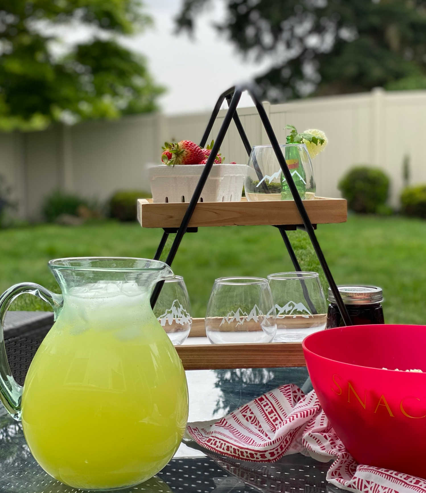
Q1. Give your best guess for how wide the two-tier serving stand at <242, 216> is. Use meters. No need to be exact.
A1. 0.3 metres

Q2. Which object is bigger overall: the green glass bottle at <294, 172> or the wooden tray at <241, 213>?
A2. the wooden tray

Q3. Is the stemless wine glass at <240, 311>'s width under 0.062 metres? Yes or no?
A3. no

